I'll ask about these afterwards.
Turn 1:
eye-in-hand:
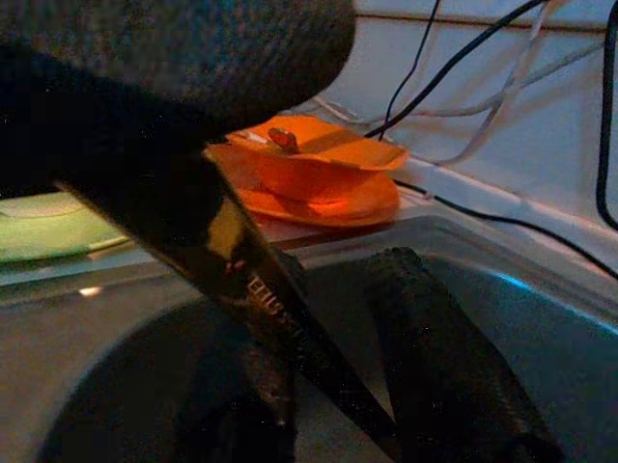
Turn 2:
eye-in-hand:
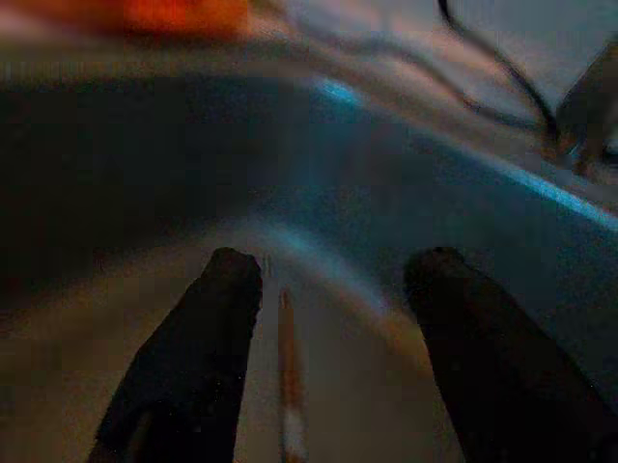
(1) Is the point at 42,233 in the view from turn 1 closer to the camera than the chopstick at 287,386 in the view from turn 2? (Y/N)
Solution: Y
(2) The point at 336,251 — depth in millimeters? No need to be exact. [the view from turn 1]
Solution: Approx. 315 millimetres
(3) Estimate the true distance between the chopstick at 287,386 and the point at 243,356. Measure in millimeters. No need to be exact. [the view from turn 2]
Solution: Approx. 230 millimetres
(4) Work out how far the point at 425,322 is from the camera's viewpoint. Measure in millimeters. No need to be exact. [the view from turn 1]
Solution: Approx. 67 millimetres
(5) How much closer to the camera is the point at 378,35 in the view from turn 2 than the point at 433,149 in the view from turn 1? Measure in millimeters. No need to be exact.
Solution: 110 millimetres
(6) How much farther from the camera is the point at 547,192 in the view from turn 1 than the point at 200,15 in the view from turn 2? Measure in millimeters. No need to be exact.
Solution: 84 millimetres
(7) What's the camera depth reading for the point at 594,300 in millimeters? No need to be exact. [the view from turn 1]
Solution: Approx. 301 millimetres
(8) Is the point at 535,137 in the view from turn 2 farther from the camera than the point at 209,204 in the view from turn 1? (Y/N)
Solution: Y
